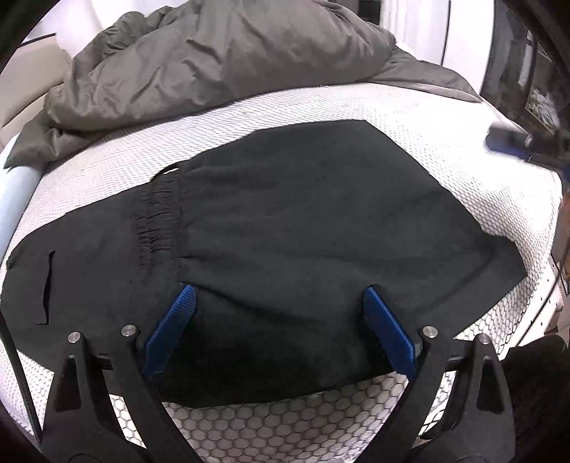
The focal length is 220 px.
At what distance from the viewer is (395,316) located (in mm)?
85

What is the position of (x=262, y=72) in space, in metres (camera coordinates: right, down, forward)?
(-0.038, -0.342, 0.396)

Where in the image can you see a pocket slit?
(48, 288)

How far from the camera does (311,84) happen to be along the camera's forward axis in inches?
17.47

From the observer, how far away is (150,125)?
40.2 centimetres

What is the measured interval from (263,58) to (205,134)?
0.750 ft

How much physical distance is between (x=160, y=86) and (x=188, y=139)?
0.21m

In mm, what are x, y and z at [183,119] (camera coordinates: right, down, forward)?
(-210, -238, 407)

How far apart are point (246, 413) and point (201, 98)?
0.53 m

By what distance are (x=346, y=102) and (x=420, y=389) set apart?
50.5 cm

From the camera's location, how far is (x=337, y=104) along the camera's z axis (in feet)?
1.34

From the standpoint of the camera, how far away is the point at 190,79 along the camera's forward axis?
37.8cm

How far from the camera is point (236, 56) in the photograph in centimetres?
36.5

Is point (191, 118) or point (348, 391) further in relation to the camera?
point (191, 118)

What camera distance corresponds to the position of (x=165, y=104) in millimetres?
387

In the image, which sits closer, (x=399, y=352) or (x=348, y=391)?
(x=399, y=352)

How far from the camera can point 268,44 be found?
14.13 inches

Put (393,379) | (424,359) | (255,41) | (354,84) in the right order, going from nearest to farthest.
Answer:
1. (424,359)
2. (393,379)
3. (255,41)
4. (354,84)
